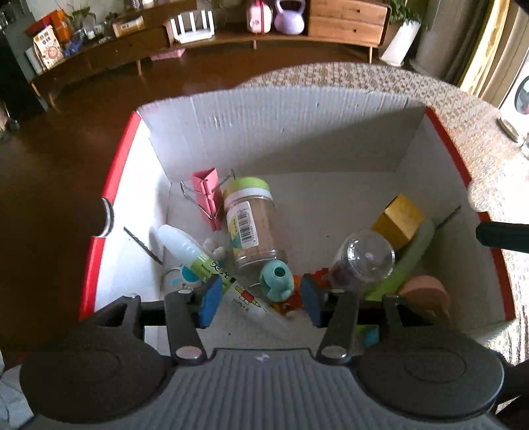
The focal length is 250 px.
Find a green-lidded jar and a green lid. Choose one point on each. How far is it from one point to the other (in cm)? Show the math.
Green-lidded jar: at (248, 202), depth ~ 20.8 cm
Green lid: at (243, 182), depth ~ 21.5 cm
Offset across the image ~ 1.8 cm
Depth offset = 21.5 - 20.8 = 0.7 cm
Straight-line distance = sqrt(offset across the image**2 + depth offset**2) = sqrt(1.8**2 + 0.7**2) = 1.9 cm
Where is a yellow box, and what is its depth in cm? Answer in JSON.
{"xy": [401, 218], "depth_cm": 16.4}
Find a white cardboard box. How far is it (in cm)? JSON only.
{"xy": [335, 154], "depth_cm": 24.7}
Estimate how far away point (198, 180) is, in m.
0.207
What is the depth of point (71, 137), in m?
1.101
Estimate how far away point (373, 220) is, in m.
0.245
